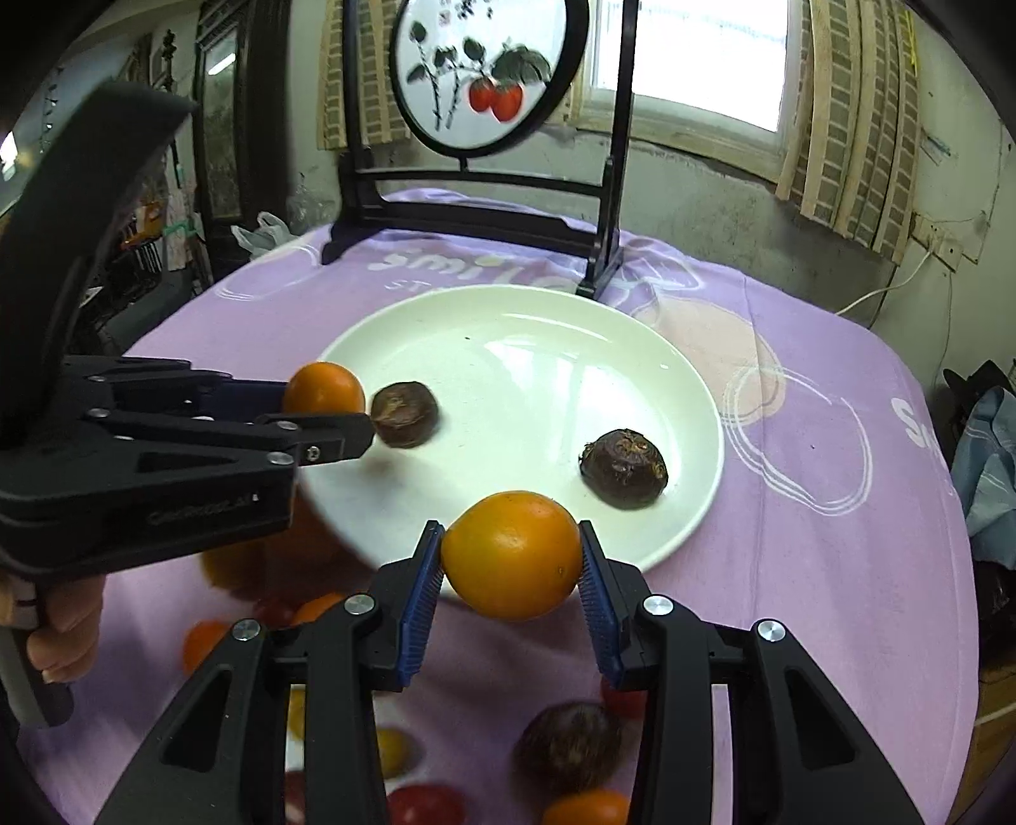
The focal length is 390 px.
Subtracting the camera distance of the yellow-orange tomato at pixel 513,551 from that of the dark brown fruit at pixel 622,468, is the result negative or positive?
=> positive
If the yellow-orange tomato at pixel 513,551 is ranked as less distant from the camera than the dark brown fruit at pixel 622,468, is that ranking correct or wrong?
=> correct
